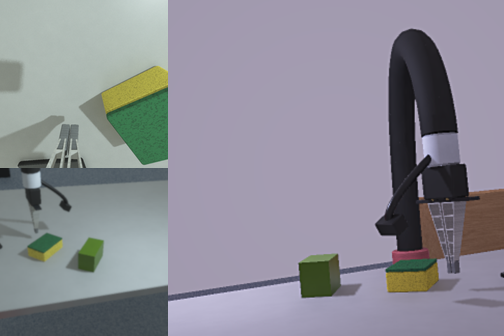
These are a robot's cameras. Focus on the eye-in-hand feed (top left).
farther of the sponge near <154, 116> and the phone near <40, 165> ... The phone
the surface at <90, 124> z-depth ... 6 inches
depth reading for the surface at <103, 134> ... 7 inches
viewer distance to the surface at <44, 151> ... 8 inches
the surface at <100, 78> vs the surface at <7, 147> farther ... The surface at <7, 147>
depth of the surface at <59, 78> ... 5 inches
measured distance the sponge near <154, 116> to the phone near <40, 165> ... 9 inches
